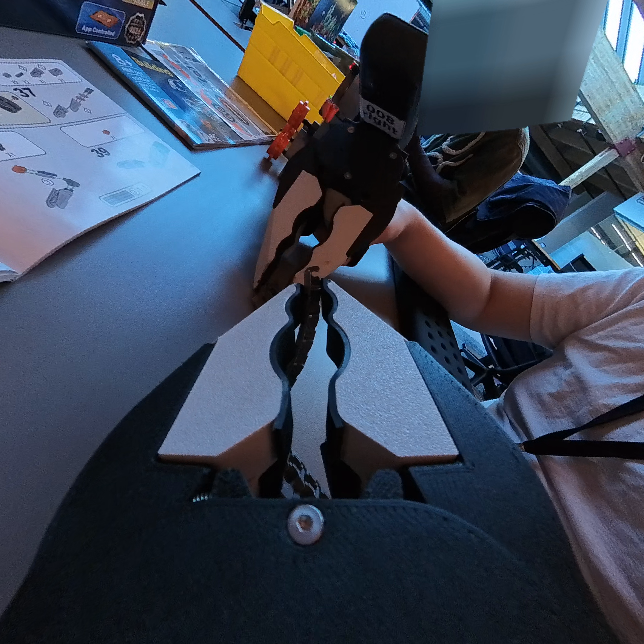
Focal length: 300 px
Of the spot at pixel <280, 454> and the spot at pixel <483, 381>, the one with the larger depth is the spot at pixel <483, 381>.
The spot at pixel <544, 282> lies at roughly 402mm from the camera.
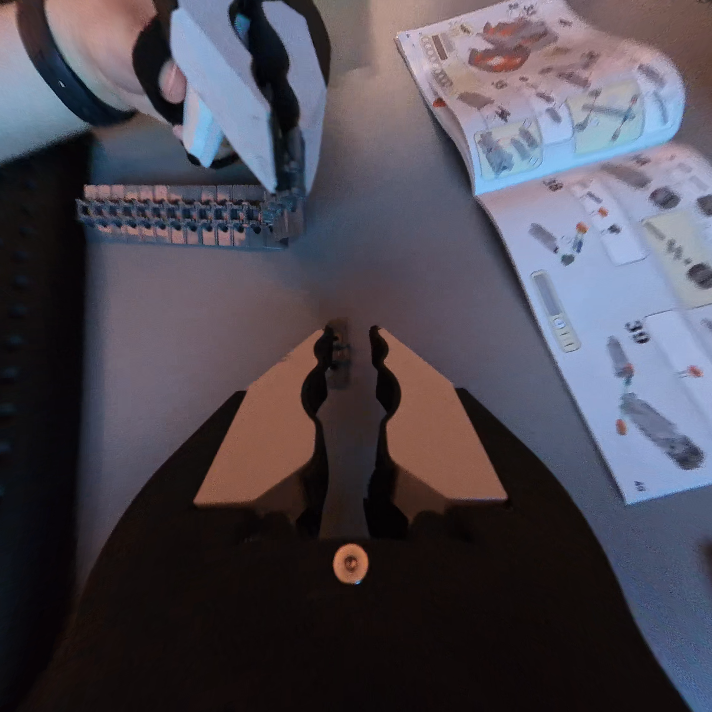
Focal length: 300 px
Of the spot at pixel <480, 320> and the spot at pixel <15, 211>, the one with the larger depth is the spot at pixel <15, 211>.
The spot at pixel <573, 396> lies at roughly 149mm from the camera.
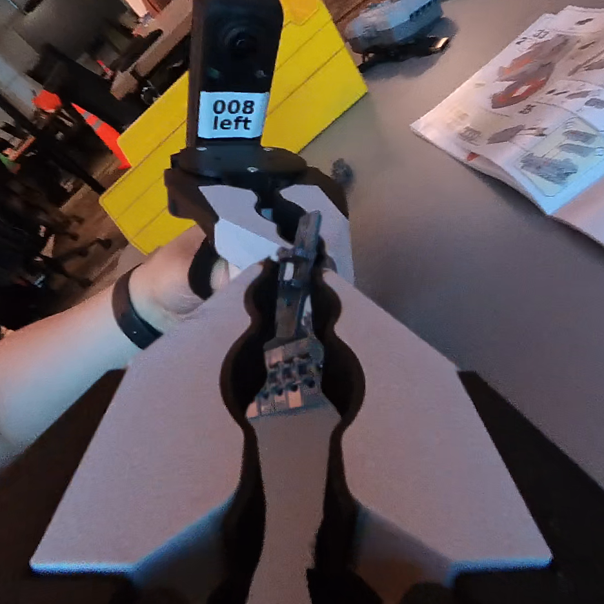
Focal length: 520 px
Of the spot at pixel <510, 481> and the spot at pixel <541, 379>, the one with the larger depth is the spot at pixel <541, 379>.
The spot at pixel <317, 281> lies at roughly 126mm from the camera.
